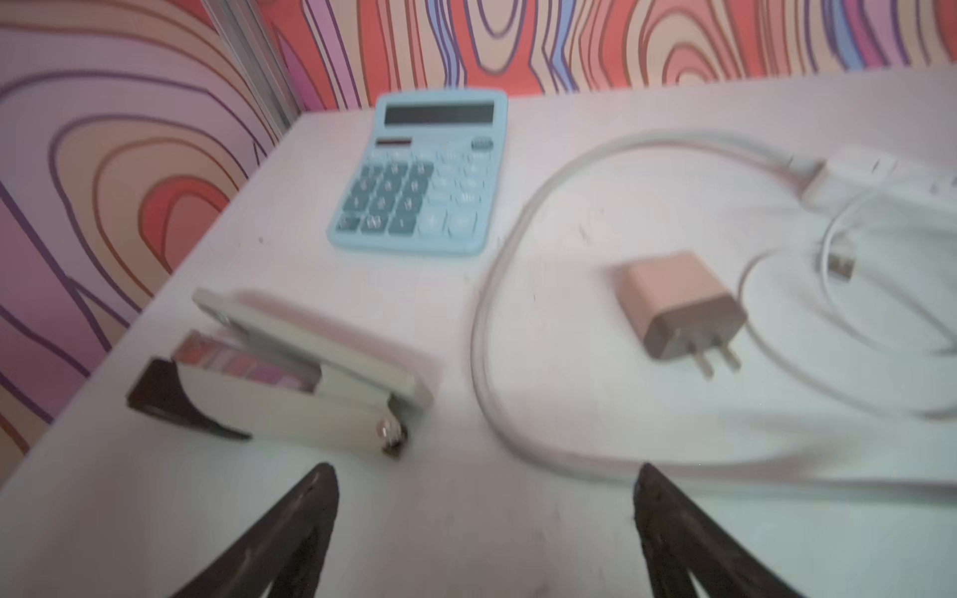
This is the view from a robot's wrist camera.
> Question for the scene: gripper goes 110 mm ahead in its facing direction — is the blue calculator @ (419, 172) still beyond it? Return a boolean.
True
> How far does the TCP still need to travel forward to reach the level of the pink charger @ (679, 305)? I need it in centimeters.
7.9
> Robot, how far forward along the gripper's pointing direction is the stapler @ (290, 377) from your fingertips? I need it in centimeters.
6.0
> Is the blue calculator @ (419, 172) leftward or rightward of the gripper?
left
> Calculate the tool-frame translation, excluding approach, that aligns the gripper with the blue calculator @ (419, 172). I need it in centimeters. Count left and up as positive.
4.6, 5.1
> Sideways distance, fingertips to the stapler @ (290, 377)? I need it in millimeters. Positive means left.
89
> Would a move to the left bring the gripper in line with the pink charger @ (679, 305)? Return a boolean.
False
